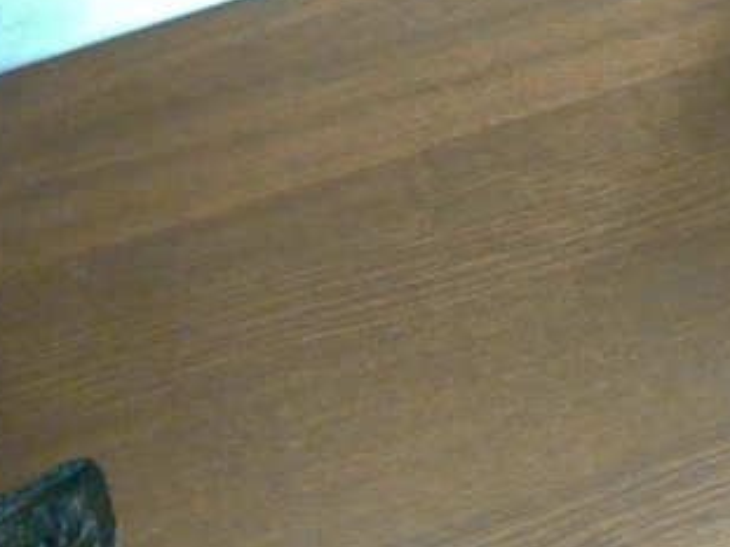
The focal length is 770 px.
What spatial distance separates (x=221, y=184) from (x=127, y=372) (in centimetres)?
13.6

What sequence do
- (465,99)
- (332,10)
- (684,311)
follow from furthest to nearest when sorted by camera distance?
(332,10), (465,99), (684,311)

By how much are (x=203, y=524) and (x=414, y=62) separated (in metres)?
0.326

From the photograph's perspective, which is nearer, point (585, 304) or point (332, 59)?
point (585, 304)

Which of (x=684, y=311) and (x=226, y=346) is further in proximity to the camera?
(x=226, y=346)

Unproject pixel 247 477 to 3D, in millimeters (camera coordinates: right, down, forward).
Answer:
(-69, 125, 494)

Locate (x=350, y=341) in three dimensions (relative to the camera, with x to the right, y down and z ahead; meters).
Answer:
(-0.007, 0.043, 0.494)

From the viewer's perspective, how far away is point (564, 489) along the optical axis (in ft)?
1.461

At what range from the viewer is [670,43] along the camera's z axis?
477 millimetres

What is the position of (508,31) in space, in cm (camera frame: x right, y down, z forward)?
(9.8, -16.5, 50.6)

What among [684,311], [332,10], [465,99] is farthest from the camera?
[332,10]

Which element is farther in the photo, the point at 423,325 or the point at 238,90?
the point at 238,90

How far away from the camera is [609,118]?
47.9 cm

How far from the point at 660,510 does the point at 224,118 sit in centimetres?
38.1

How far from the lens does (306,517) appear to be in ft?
1.576

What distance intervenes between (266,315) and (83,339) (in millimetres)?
124

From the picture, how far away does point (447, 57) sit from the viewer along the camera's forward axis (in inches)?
20.20

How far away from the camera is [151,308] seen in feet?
1.740

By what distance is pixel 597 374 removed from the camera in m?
0.453

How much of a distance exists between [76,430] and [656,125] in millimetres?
422

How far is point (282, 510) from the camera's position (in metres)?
0.485

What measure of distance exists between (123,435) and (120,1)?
11.38 inches

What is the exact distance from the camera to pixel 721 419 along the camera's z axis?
430mm
